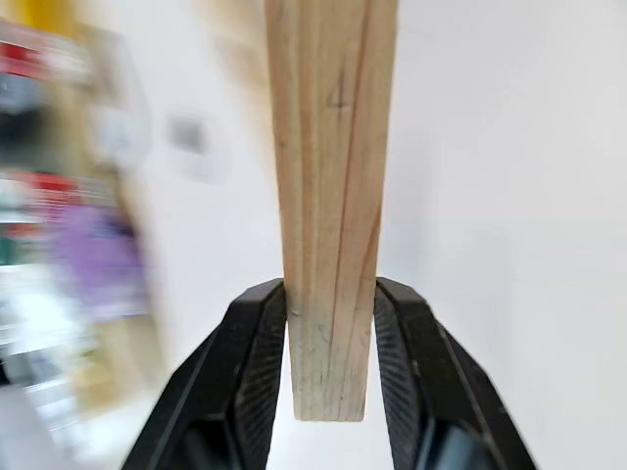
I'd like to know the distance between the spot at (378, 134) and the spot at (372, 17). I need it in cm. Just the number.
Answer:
2.3
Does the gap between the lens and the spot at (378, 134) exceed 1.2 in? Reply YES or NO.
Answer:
YES
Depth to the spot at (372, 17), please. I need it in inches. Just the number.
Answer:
2.5
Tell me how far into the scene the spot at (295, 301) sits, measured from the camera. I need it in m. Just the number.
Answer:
0.094
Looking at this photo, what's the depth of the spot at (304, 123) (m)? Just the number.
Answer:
0.073
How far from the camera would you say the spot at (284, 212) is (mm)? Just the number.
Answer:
82
